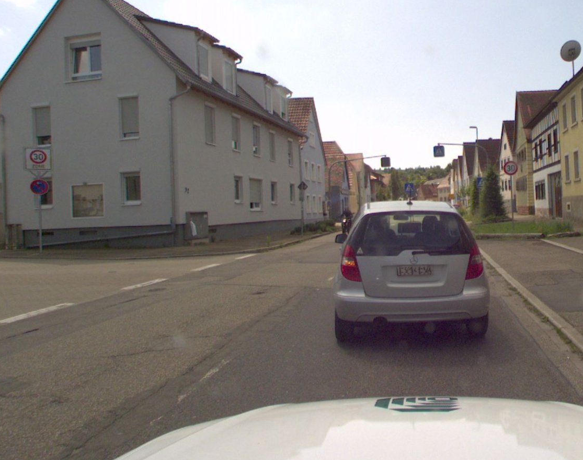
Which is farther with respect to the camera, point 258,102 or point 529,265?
point 258,102

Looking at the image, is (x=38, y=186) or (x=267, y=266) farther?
(x=38, y=186)

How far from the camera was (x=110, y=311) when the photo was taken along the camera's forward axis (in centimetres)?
868

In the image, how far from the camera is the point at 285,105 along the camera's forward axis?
114 ft

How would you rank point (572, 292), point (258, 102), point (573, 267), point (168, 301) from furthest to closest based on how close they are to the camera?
point (258, 102), point (573, 267), point (168, 301), point (572, 292)

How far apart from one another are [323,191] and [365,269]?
38495mm

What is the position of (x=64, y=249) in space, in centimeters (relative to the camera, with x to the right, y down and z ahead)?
(-904, 73, 2413)

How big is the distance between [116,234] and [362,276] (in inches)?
752

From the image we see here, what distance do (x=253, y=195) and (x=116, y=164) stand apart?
7730 millimetres

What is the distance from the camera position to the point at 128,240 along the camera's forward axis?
74.8ft

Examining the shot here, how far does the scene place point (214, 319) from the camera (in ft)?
24.4

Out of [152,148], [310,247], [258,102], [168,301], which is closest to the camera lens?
[168,301]

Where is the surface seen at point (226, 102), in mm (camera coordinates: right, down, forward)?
(-2728, -5880, 24575)

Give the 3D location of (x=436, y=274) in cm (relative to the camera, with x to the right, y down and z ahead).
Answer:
(157, 48, 528)

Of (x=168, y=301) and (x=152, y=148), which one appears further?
(x=152, y=148)

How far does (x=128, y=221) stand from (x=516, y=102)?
120 feet

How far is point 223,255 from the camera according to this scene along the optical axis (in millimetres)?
18517

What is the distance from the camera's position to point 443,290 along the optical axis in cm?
529

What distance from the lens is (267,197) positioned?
1194 inches

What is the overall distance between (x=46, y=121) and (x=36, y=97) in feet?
3.49

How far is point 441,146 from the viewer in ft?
123

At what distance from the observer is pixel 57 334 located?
7206 mm

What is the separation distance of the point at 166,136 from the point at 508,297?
55.1ft
